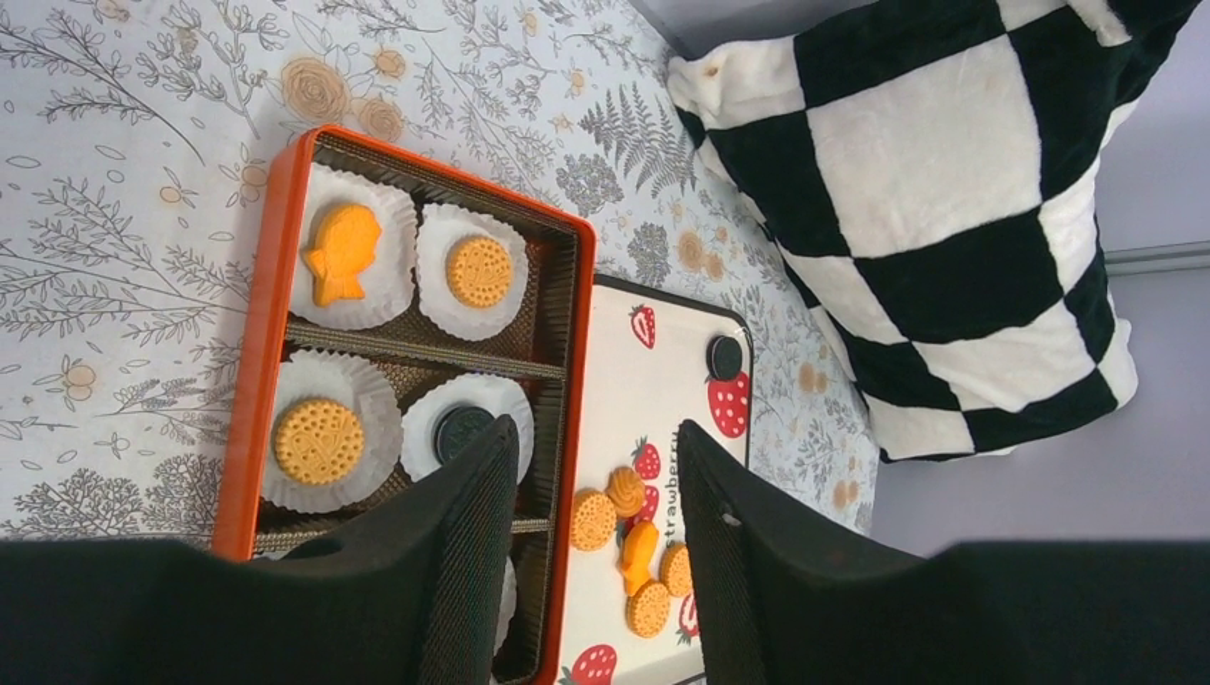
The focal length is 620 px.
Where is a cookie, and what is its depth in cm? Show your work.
Position in the image: (317, 435)
Endpoints: (319, 400), (319, 484)
Span in pixels = 484 - 400 = 84 px
Real span ≈ 4.7 cm
Distance = focal length · real span / span in pixels = 620 · 4.7 / 84 = 34.7 cm
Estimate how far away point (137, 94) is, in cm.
30.0
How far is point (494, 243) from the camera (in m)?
0.426
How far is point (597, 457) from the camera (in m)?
0.506
